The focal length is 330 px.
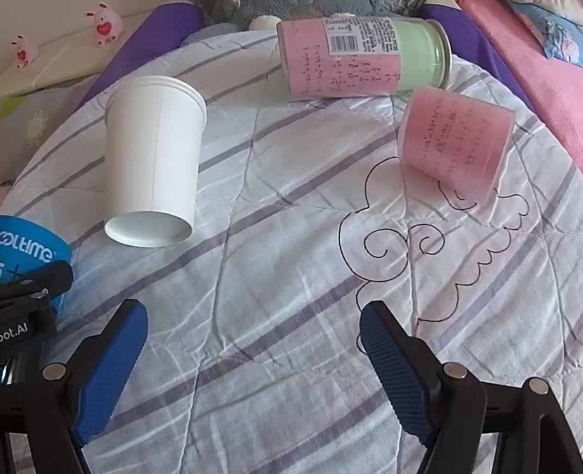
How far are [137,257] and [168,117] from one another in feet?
0.295

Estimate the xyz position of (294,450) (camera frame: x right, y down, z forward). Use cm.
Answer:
(0.4, 10.5, 13.8)

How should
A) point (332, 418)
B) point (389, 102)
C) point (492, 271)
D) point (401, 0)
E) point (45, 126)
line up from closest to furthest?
point (332, 418) → point (492, 271) → point (389, 102) → point (401, 0) → point (45, 126)

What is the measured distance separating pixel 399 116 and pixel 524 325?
0.180m

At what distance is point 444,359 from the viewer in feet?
0.507

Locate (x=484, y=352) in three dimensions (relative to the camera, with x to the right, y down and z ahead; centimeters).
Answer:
(10.9, 6.4, 15.3)

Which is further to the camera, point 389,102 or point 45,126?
point 45,126

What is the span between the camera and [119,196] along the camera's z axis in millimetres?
158

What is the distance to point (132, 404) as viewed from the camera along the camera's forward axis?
0.149 m

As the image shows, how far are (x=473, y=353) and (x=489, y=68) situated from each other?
0.596 m

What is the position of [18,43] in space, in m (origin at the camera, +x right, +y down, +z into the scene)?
(-1.151, -0.834, 0.861)

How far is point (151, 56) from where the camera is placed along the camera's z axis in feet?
1.995

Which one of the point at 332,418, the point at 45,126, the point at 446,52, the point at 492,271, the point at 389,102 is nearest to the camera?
the point at 332,418

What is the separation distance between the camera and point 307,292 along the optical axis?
179mm

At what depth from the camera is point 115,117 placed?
0.176m

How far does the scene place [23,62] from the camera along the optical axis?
931mm

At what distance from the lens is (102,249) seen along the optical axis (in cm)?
19.7

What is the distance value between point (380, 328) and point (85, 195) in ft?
0.761

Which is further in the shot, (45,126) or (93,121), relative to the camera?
(45,126)

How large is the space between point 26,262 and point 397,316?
20.8cm

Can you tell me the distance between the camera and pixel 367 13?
0.654m

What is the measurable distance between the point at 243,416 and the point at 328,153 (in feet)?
0.573

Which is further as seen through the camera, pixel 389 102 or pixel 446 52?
pixel 389 102
